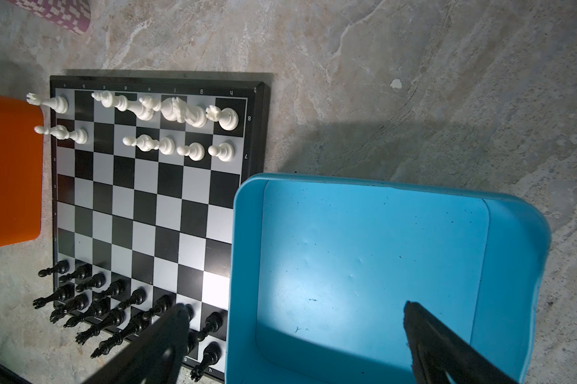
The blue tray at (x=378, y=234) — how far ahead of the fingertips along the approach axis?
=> 0.087 m
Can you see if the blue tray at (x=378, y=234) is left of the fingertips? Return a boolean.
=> false
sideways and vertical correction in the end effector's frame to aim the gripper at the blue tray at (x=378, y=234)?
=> 0.073 m to the right, 0.027 m down
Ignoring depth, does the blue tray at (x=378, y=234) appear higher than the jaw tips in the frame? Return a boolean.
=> true
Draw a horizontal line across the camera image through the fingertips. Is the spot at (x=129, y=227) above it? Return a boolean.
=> true
